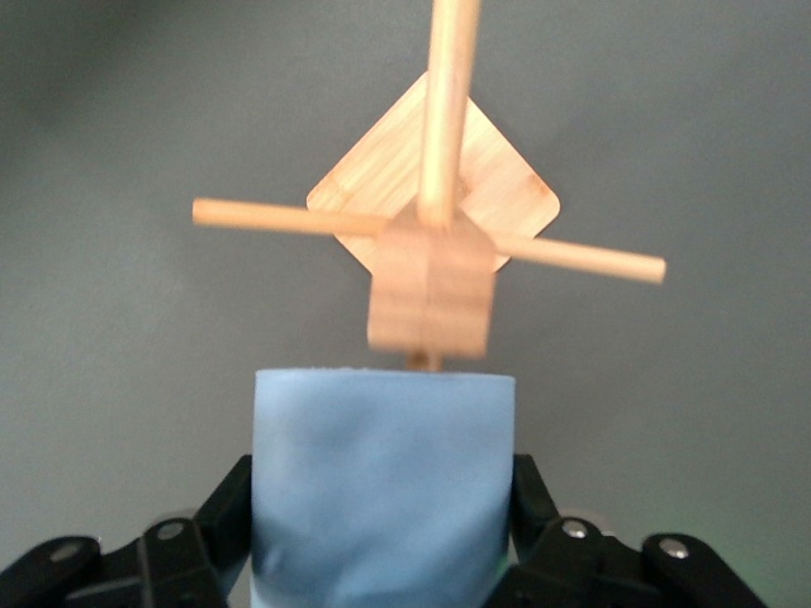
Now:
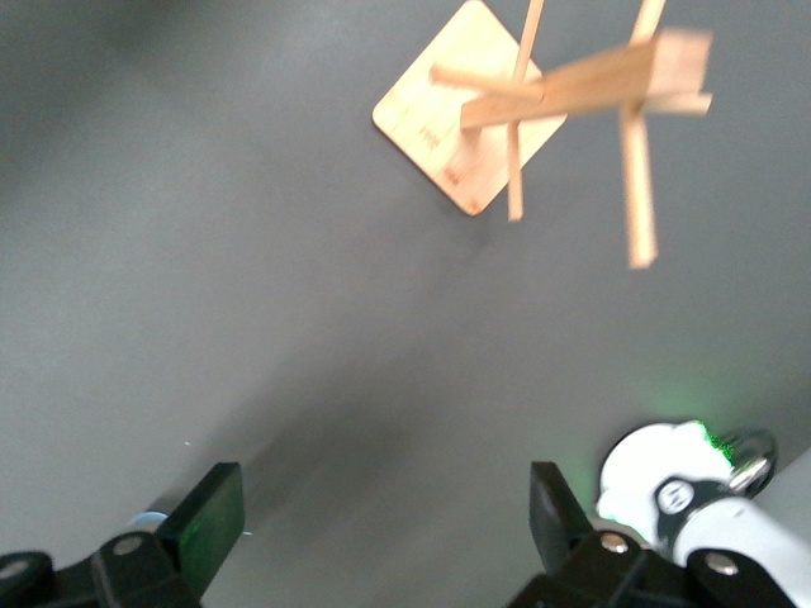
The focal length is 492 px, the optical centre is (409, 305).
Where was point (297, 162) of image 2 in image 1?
[224, 250]
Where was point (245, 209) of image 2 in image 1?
[166, 298]
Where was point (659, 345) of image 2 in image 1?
[685, 506]
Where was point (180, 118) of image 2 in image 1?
[101, 196]
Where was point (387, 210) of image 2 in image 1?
[326, 311]
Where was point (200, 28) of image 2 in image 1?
[123, 101]
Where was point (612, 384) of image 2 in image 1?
hidden
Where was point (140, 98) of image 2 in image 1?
[60, 173]
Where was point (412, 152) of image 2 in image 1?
[354, 247]
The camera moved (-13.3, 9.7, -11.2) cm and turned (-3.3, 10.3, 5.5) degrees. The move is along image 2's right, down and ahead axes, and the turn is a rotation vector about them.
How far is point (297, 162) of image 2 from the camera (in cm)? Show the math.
Same point in image 1: (224, 250)
Lens distortion: small
With the camera's turn undone = (224, 250) rotated by (3.3, -10.3, -5.5) degrees = (106, 239)
Disparity in x = 106 - 297 = -191 px
Pixels from centre = 106 - 409 = -303 px
Depth = (focal length * move right - pixels from centre * move ahead) / disparity = (492 * (-13.3) - (-303) * (-11.2)) / (-191) = (-6543.6 - 3393.6) / (-191) = -9937.2 / (-191) = 52.0 cm
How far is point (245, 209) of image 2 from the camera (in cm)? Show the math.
Same point in image 1: (166, 298)
Lens distortion: small
With the camera's turn undone = (166, 298) rotated by (3.3, -10.3, -5.5) degrees = (43, 298)
Disparity in x = 43 - 245 = -202 px
Pixels from centre = 43 - 409 = -366 px
Depth = (focal length * move right - pixels from centre * move ahead) / disparity = (492 * (-13.3) - (-366) * (-11.2)) / (-202) = (-6543.6 - 4099.2) / (-202) = -10642.8 / (-202) = 52.7 cm
